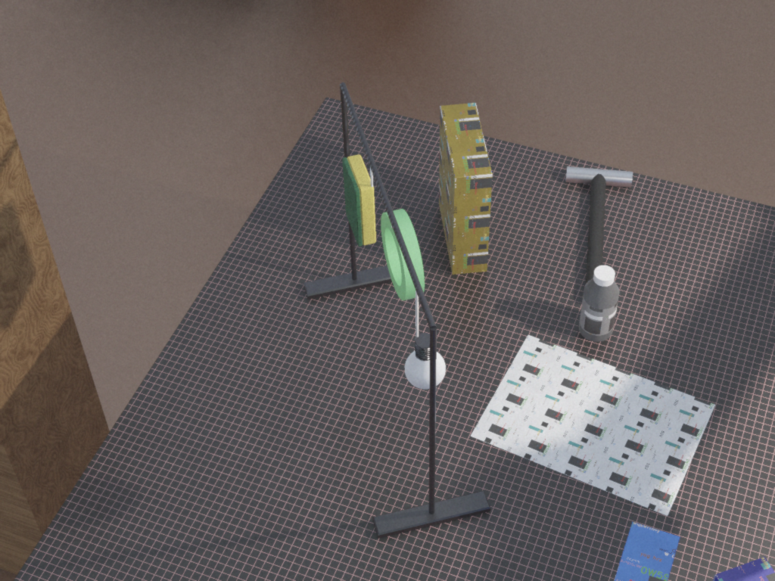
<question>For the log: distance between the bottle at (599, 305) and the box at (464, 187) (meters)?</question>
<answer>0.27</answer>
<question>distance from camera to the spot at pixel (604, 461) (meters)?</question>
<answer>1.82</answer>
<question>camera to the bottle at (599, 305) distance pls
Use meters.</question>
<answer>1.90</answer>
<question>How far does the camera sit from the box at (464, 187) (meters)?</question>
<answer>1.92</answer>
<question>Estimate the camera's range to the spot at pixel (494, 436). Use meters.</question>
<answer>1.85</answer>
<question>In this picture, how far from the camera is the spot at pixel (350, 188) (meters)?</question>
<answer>1.72</answer>
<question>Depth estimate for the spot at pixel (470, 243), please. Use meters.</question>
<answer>2.01</answer>
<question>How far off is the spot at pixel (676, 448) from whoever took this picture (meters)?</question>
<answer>1.83</answer>
